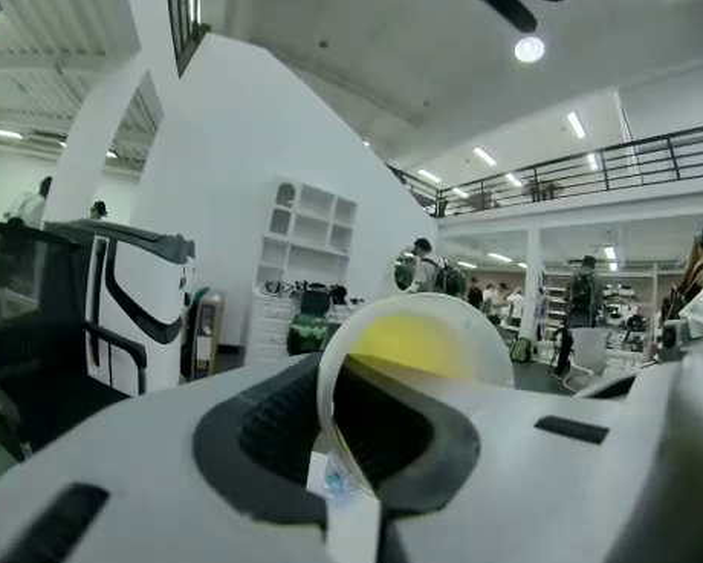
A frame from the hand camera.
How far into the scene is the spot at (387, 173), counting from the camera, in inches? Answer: 114in
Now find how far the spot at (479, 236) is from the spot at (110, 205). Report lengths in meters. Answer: 7.44m
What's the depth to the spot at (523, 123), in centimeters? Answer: 415cm
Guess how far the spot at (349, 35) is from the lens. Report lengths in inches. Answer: 125in
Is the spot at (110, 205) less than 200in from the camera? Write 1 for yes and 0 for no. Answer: 1
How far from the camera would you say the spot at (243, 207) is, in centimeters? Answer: 204cm
